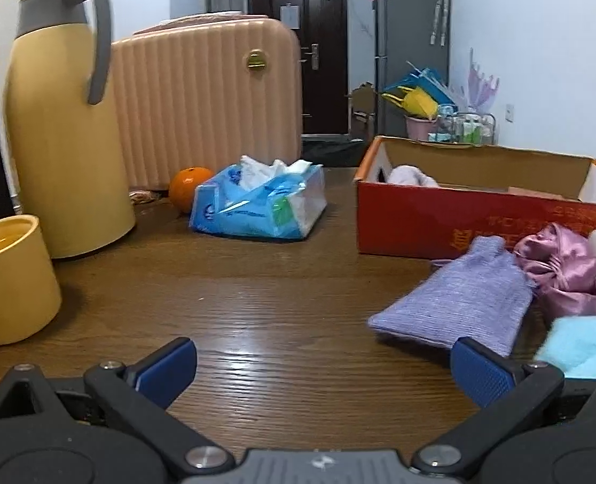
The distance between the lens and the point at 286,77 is 48.2 cm.
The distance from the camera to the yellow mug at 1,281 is 24.1 cm.
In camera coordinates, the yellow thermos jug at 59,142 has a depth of 34.3 cm.
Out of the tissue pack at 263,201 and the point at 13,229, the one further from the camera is the tissue pack at 263,201.
